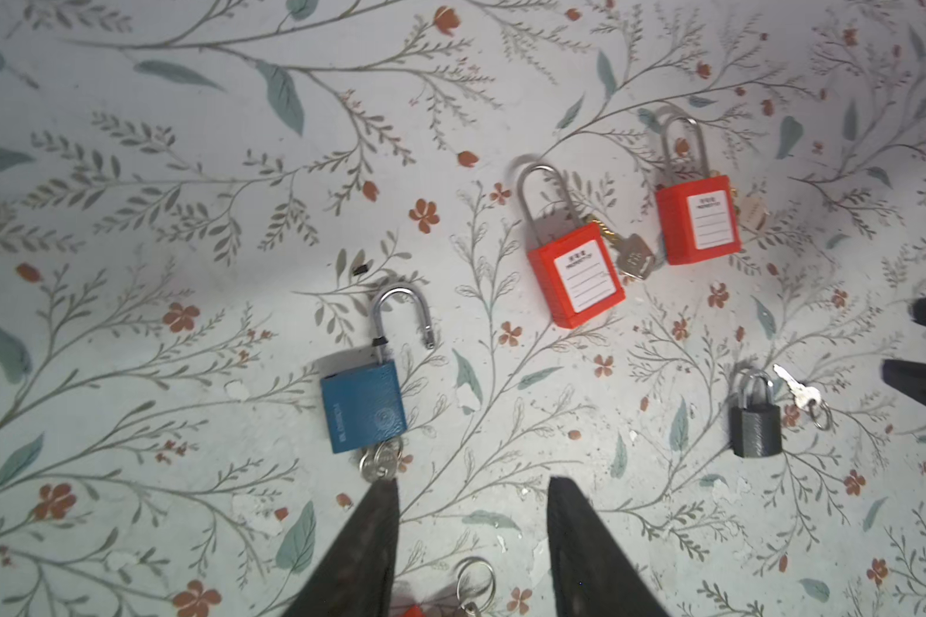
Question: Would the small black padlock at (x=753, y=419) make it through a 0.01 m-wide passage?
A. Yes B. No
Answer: B. No

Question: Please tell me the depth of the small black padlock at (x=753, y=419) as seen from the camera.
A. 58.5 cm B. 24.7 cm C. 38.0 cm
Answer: B. 24.7 cm

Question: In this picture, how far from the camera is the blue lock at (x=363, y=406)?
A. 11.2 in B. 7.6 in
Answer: B. 7.6 in

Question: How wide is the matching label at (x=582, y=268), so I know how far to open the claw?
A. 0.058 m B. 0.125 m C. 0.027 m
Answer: C. 0.027 m

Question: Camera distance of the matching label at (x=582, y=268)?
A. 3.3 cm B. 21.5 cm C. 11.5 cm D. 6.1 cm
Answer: B. 21.5 cm

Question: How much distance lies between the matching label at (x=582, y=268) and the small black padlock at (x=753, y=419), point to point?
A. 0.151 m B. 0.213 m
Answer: A. 0.151 m

